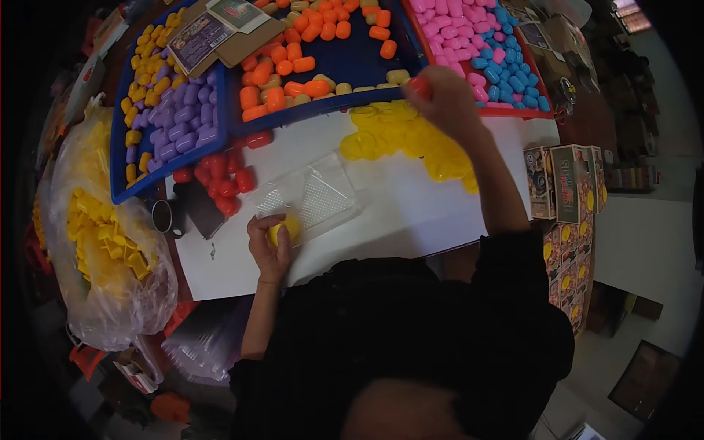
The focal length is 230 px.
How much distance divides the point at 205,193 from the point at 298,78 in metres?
0.29

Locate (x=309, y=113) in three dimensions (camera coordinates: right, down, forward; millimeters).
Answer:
(-107, -194, 372)

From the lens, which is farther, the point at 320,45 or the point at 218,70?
the point at 320,45

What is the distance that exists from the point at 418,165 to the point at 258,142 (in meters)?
0.31

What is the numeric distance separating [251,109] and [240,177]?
12.4 centimetres

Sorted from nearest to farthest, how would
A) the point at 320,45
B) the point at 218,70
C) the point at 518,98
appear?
the point at 218,70 → the point at 320,45 → the point at 518,98

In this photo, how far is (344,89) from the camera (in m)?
0.37

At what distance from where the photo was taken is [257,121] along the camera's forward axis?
1.100ft

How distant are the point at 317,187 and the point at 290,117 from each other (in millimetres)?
142

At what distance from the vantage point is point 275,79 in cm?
34.5

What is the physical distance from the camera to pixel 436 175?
1.426ft

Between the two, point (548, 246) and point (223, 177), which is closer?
point (223, 177)

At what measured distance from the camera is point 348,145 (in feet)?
1.30

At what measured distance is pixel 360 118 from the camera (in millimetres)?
390

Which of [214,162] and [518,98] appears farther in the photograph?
[518,98]

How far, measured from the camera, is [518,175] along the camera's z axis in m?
0.48

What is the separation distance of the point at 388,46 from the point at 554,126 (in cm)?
54.5

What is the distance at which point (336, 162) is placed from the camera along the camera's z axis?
40.7 centimetres

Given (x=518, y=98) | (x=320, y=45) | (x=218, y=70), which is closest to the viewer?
(x=218, y=70)

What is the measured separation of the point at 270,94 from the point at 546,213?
2.145ft

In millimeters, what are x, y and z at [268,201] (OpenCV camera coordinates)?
(-183, -32, 387)

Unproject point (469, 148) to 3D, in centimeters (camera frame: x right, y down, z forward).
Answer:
(13.2, -9.1, 26.1)

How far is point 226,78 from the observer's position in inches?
11.12
